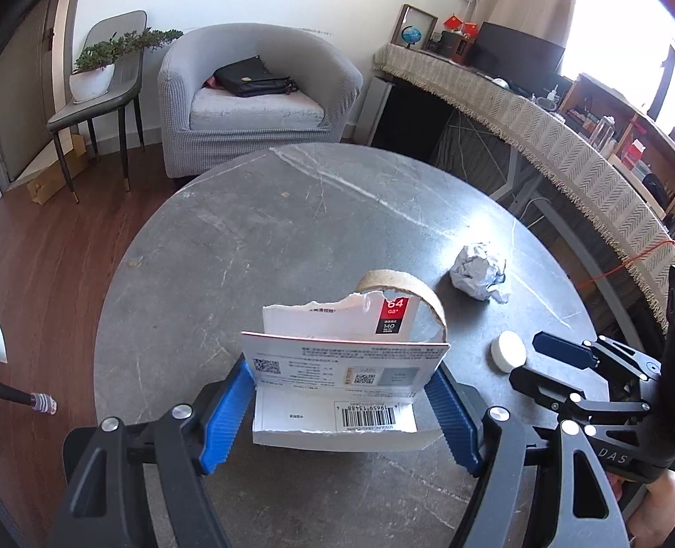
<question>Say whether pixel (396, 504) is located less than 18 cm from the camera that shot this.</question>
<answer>Yes</answer>
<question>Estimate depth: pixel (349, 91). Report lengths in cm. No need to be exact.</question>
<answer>That's 81 cm.</answer>
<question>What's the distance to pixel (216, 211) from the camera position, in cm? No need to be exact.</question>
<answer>It's 19 cm away.</answer>
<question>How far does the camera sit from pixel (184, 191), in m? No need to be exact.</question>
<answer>Somewhere near 0.20 m.</answer>
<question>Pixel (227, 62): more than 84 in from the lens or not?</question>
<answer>No</answer>
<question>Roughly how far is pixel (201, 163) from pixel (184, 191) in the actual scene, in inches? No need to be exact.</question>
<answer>That's roughly 32 in.</answer>
